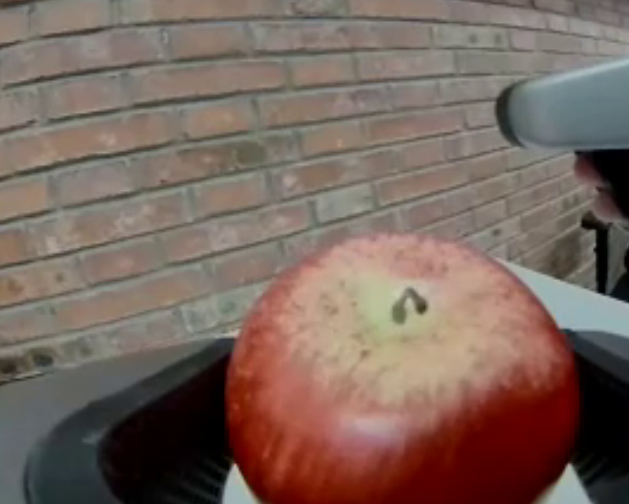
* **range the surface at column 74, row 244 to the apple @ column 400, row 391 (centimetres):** 54
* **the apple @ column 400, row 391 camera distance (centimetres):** 6
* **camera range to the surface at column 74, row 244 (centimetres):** 47
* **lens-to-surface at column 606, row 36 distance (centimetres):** 78
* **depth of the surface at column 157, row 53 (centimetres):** 44
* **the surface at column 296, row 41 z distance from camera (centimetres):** 50
